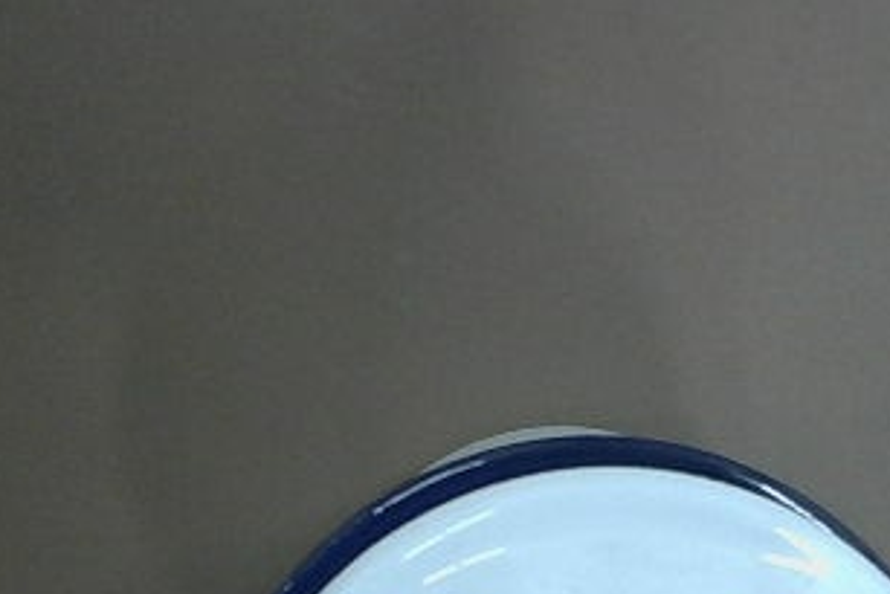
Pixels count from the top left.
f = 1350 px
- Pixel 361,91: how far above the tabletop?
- It's 0 mm up.
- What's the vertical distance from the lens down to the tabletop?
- The camera is at 288 mm.
